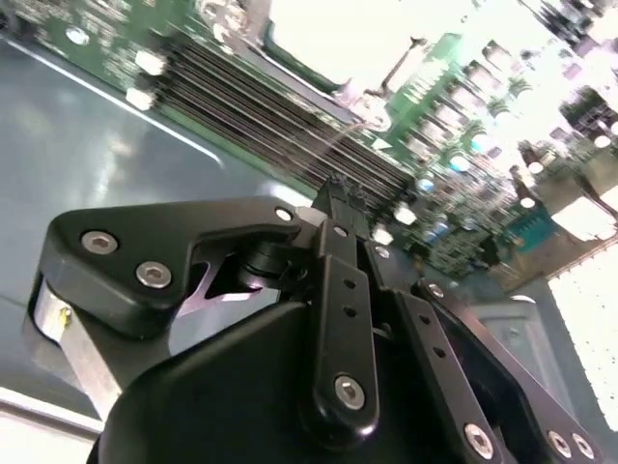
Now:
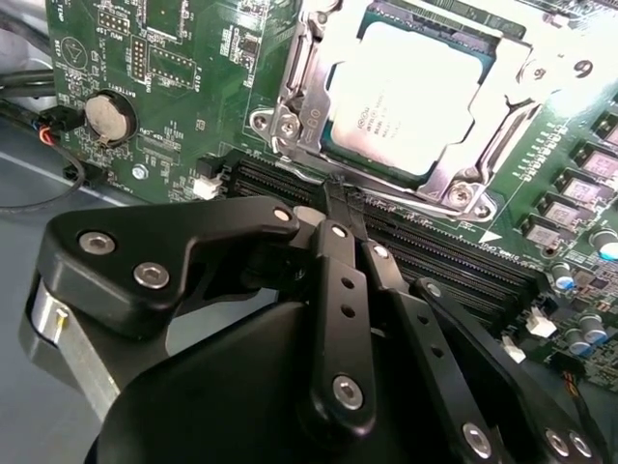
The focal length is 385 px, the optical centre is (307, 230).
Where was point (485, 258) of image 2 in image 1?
[376, 161]
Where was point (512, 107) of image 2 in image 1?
[414, 42]
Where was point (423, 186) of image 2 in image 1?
[339, 94]
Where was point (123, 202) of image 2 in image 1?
[56, 67]
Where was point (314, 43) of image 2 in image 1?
out of view
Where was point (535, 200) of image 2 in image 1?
[415, 118]
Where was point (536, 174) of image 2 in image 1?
[422, 98]
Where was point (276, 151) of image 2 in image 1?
[221, 41]
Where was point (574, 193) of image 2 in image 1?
[443, 117]
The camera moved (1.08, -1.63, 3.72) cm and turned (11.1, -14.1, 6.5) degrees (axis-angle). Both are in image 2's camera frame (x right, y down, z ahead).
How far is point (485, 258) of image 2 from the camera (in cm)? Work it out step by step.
In image 1: (376, 161)
Lens distortion: small
Without the rotation = (376, 161) rotated by (-11.1, 14.1, -6.5) degrees = (474, 221)
Disparity in y = 221 − 258 = -37 px
Pixels from centre = 221 − 230 = -9 px
Depth = (focal length × move down − pixels from centre × move ahead) ÷ disparity = (385 × (-1.63) − (-9) × 3.72) ÷ (-37) = (-627.55 − (-33.48)) ÷ (-37) = -594.07 ÷ (-37) = 16.1 cm
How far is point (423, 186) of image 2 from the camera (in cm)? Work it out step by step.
In image 1: (339, 94)
Lens distortion: small
Without the rotation = (339, 94) rotated by (-11.1, 14.1, -6.5) degrees = (423, 161)
Disparity in y = 161 − 186 = -25 px
Pixels from centre = 161 − 230 = -69 px
Depth = (focal length × move down − pixels from centre × move ahead) ÷ disparity = (385 × (-1.63) − (-69) × 3.72) ÷ (-25) = (-627.55 − (-256.68)) ÷ (-25) = -370.87 ÷ (-25) = 14.8 cm
